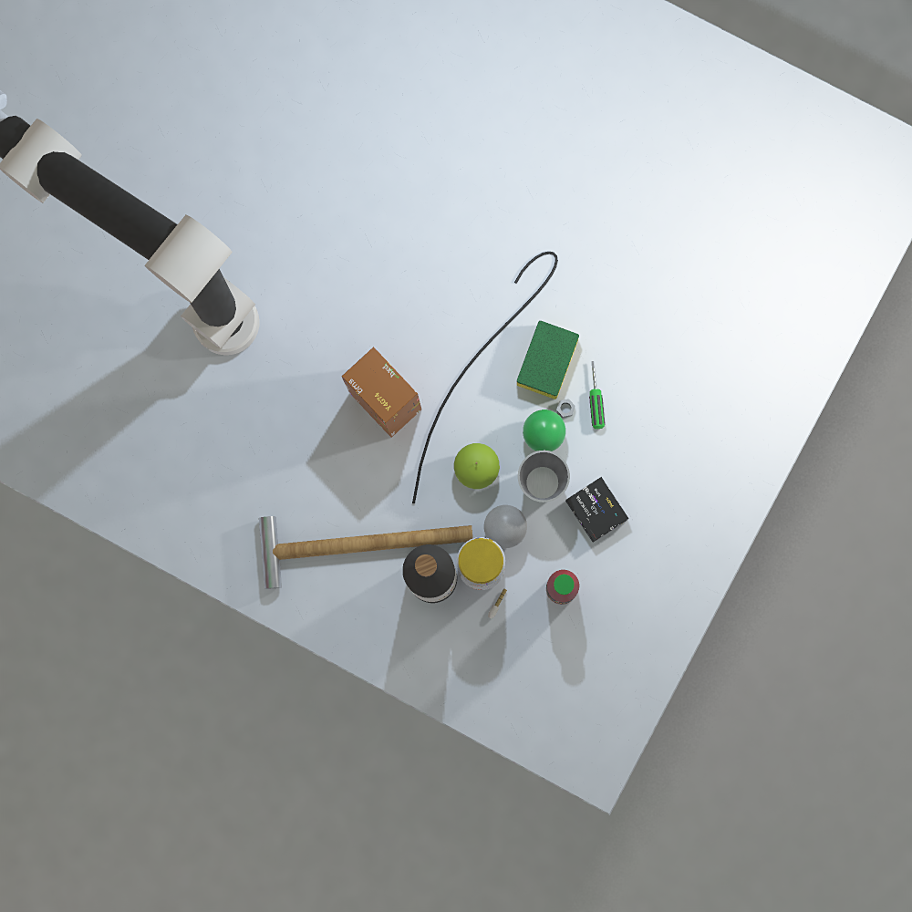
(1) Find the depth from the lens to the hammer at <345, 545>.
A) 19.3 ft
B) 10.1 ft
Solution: B
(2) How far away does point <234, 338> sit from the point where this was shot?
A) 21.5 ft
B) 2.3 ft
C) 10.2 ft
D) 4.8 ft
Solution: C
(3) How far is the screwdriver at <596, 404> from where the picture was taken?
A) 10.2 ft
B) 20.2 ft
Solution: A
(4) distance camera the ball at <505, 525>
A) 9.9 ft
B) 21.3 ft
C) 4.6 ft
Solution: A
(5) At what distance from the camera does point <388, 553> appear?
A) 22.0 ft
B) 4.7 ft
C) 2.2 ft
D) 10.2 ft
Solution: D
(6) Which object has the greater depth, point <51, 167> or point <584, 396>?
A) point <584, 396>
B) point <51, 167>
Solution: A
